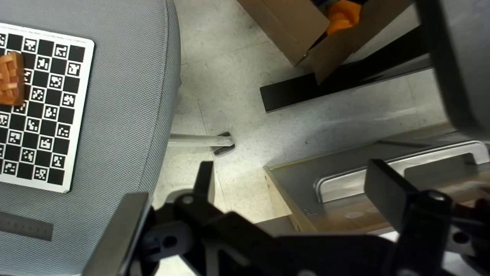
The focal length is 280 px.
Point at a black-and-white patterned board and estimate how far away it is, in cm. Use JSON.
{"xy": [51, 112], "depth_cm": 36.1}
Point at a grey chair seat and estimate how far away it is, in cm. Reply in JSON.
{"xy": [126, 95], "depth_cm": 36.1}
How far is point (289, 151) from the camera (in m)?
0.85
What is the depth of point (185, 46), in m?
0.85
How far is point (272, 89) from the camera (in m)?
0.83
